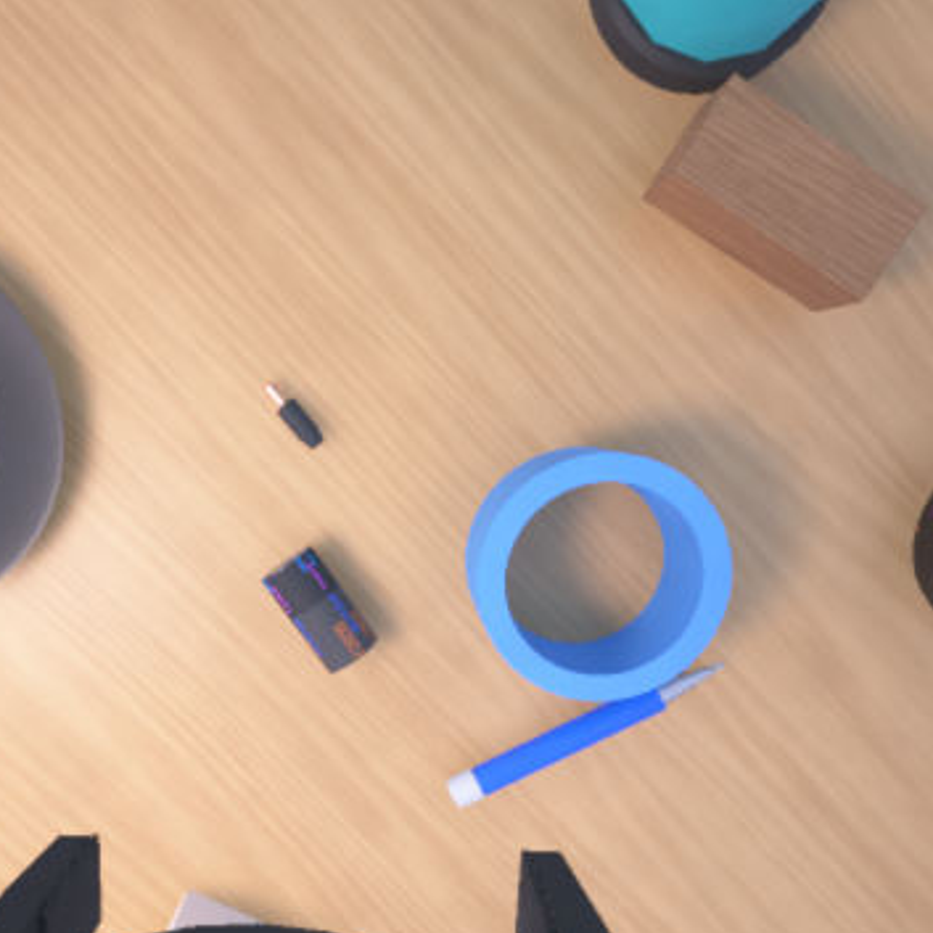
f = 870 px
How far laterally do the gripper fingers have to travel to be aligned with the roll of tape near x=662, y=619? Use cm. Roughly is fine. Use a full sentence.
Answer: The lateral shift required before the jaws line up with the roll of tape is 13 cm to the right.
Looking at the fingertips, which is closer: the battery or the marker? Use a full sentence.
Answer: Weighing the battery against the marker, the one closer to the hand is the battery.
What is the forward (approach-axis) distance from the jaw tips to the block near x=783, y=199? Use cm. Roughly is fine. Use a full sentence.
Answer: The along-axis distance from the fingertips to the block near x=783, y=199 works out to 19 cm.
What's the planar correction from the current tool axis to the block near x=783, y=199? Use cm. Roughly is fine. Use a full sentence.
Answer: Getting the TCP in line with the block near x=783, y=199 takes 16 cm to the right and 16 cm up.
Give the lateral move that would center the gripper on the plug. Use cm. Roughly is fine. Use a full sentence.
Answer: I need to move sideways to line up with the plug, and the move is 2 cm to the left.
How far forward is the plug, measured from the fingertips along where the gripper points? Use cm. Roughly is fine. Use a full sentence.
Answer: The gripper's remaining advance to be level with the plug is 22 cm.
